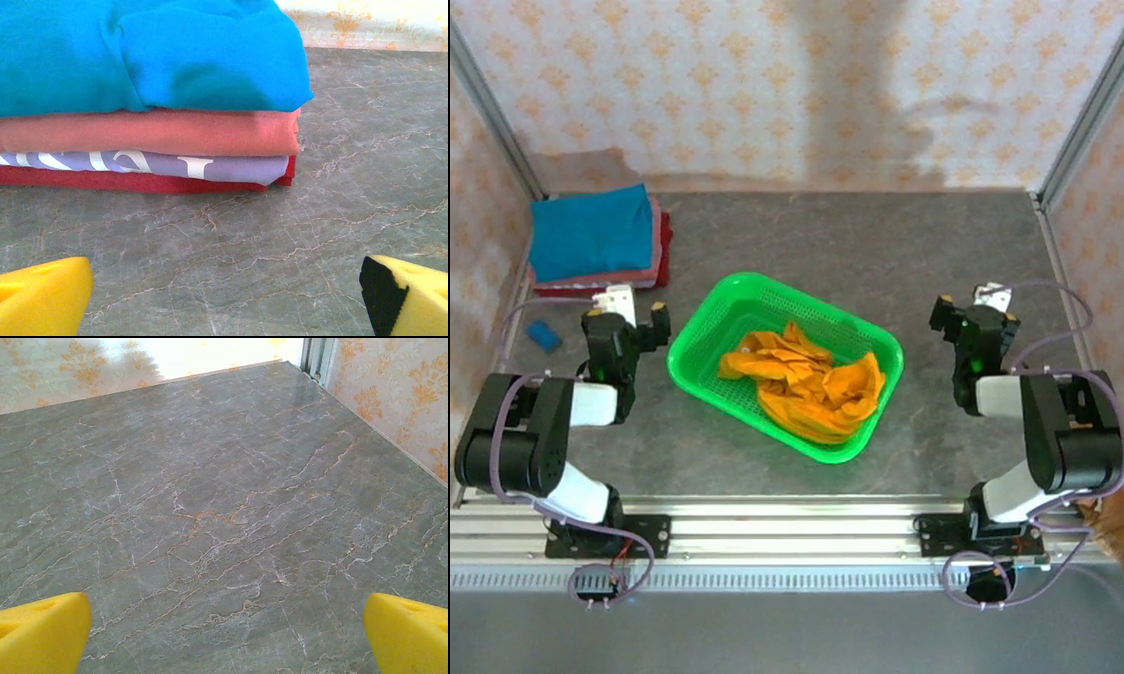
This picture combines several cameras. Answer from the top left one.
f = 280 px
Please verify whether the lens is less than 13 inches from the stacked t-shirts seen at [140, 133]. True or false? True.
Of the surface at [319, 243] and the surface at [331, 61], which sits deeper in the scene? Answer in a sentence. Seen from the camera, of the surface at [319, 243] and the surface at [331, 61] the further one is the surface at [331, 61].
i need the depth for the surface at [37, 113]
Answer in a sentence. From the look of it, the surface at [37, 113] is 5.6 inches from the camera.
Which of the two, the surface at [108, 224] or the surface at [301, 132], is further from the camera? Answer in a sentence. Depth comparison of the surface at [108, 224] and the surface at [301, 132]: the farther is the surface at [301, 132].
